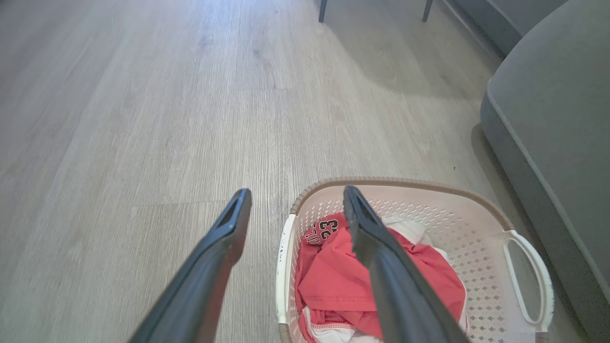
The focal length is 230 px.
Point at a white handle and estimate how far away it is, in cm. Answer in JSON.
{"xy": [541, 323], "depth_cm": 23.2}
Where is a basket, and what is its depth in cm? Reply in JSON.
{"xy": [469, 227], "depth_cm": 33.5}
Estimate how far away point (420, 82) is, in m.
0.656
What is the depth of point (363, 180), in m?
0.327
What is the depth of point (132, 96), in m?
0.588
